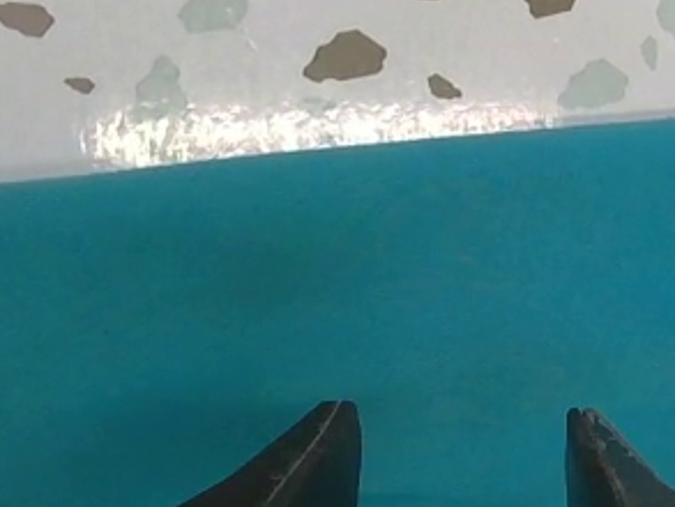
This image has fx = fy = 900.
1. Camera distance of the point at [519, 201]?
roughly 21.4 centimetres
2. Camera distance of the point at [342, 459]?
roughly 13.1 centimetres
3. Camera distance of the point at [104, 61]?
roughly 19.2 centimetres
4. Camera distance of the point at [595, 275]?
roughly 22.1 centimetres
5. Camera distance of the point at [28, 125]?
roughly 18.9 centimetres
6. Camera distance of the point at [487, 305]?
roughly 21.5 centimetres
